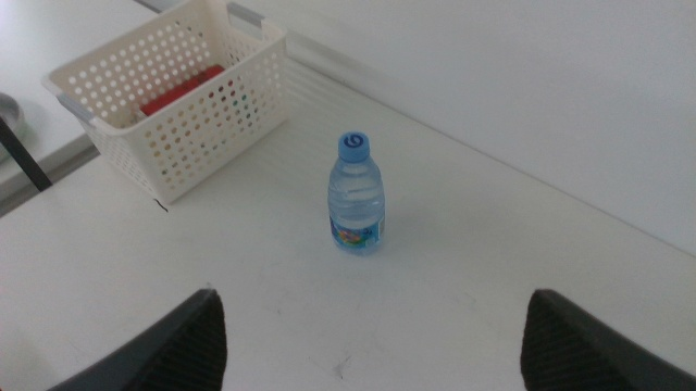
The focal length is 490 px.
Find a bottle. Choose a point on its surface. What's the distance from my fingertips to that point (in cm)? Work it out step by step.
Where the fingertips would meet: at (375, 326), depth ≈ 11.9 cm
Bottle: at (357, 196), depth ≈ 50.4 cm
Forward = object depth − fingertip depth = 50.4 − 11.9 = 38.5 cm
Right of the fingertips ≈ 0.3 cm
Down from the fingertips ≈ -3.1 cm
Total distance = √(forward² + right² + down²) = √(38.5² + 0.3² + (-3.1)²) = 38.6 cm
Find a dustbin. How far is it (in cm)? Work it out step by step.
Location: (201, 137)
Edges: (140, 26), (235, 156)
Size in the image = √((235 − 140)² + (156 − 26)²) = 161 px
True size ≈ 20.9 cm
Depth = focal length × true size / size in the image = 490 × 20.9 / 161 = 63.6 cm
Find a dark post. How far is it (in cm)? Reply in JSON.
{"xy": [20, 147], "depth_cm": 60.6}
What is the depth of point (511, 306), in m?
0.557
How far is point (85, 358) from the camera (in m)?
0.517
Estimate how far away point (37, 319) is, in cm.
54.6
